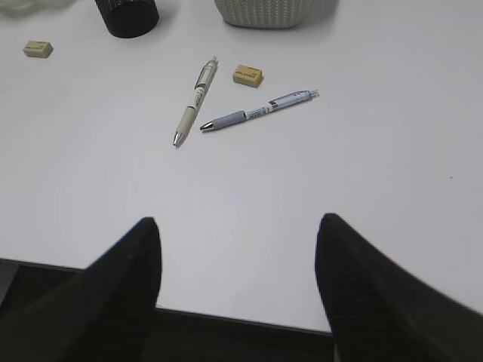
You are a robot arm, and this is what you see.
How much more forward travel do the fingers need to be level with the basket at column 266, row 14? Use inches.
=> Something like 16.5 in.
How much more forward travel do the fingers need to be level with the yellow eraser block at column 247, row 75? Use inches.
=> Something like 13.9 in.
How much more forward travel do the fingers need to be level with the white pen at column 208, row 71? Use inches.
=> Something like 14.7 in.
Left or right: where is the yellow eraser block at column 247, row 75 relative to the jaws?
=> Right, as far as I can tell.
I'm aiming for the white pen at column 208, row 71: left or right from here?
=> My answer: left.
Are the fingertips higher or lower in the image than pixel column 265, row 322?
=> In the image, the fingertips appear higher than pixel column 265, row 322.
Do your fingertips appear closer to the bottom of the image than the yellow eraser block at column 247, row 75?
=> Yes.
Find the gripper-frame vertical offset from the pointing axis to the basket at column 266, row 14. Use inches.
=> The gripper should go 2.1 in up.
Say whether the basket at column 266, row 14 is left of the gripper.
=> No.
